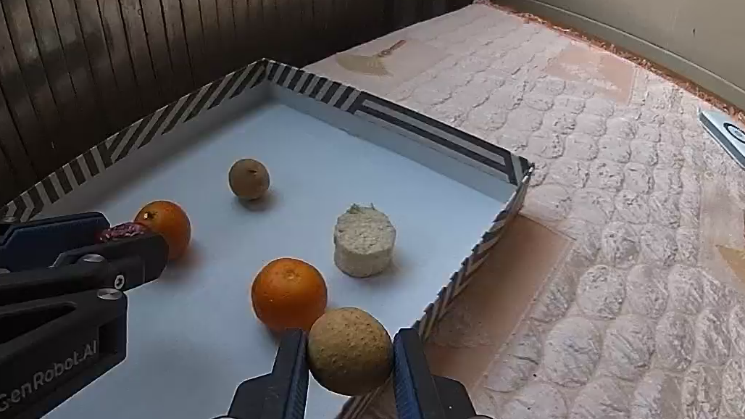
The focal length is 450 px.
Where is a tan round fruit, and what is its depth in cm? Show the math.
Position in the image: (347, 351)
Edges: (349, 307), (349, 395)
Size in the image = 395 − 307 = 88 px
Physical size ≈ 2.3 cm
Distance = focal length × physical size ÷ size in the image = 450 × 2.3 ÷ 88 = 11.8 cm
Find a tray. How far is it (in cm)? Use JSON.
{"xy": [335, 145], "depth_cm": 30.8}
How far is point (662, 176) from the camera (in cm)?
29.7
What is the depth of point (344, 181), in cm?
28.2
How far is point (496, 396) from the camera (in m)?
0.180
